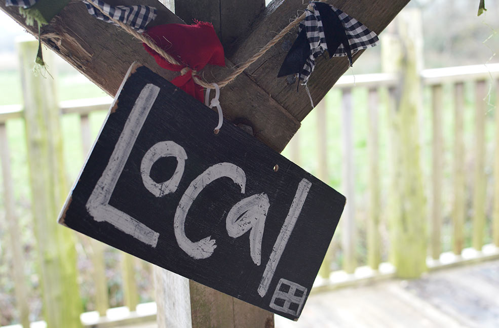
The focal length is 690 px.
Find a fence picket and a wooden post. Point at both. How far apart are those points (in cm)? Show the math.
Fence picket: at (93, 242), depth ≈ 286.0 cm
Wooden post: at (406, 147), depth ≈ 316.4 cm
Gap across the image ≈ 141.4 cm
Depth gap = 316.4 − 286.0 = 30.4 cm
Straight-line distance = √(gap across the image² + depth gap²) = √(141.4² + 30.4²) = 144.6 cm
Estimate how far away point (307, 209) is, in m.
1.24
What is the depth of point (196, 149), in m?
1.11
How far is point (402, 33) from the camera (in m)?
3.07
